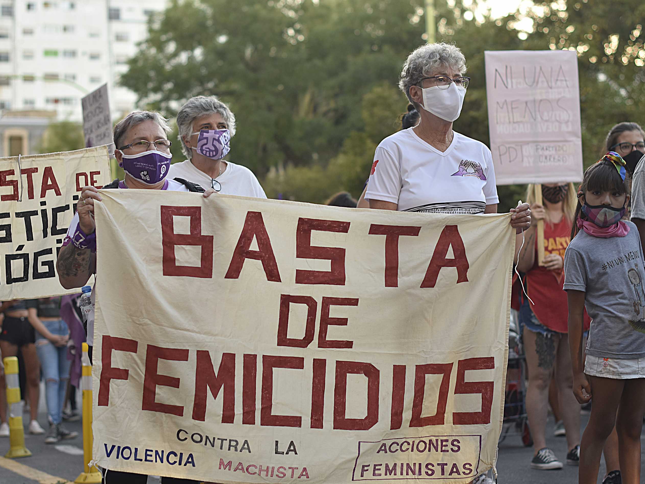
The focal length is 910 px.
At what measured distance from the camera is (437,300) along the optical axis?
4146 millimetres

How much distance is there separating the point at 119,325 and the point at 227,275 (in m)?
0.51

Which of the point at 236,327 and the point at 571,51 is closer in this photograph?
the point at 236,327

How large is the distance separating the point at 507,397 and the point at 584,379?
2.93 metres

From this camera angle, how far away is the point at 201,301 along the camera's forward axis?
3.92m

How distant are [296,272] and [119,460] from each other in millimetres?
1090

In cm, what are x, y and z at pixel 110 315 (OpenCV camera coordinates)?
(-89, 31, 384)

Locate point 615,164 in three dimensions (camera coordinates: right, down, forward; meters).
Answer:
(1.52, -0.40, 4.76)

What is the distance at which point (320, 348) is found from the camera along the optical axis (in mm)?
3994

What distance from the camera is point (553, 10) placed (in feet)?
71.3

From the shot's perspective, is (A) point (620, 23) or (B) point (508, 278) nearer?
(B) point (508, 278)

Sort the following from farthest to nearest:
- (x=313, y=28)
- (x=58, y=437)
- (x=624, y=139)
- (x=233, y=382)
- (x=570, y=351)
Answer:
(x=313, y=28) → (x=58, y=437) → (x=624, y=139) → (x=570, y=351) → (x=233, y=382)

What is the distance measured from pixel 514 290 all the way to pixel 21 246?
12.6 ft

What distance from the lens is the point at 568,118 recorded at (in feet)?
24.4

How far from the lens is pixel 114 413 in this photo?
378 centimetres

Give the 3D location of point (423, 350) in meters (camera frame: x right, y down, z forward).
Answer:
(0.45, 0.48, 4.09)

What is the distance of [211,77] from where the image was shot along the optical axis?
3905 cm

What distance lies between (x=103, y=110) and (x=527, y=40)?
49.5 feet

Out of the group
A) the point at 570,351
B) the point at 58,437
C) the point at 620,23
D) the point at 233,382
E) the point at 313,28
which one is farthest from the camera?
the point at 313,28

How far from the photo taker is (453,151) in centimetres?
423

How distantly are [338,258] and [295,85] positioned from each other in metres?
35.2

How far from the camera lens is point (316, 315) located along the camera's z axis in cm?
400

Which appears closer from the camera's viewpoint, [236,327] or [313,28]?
[236,327]
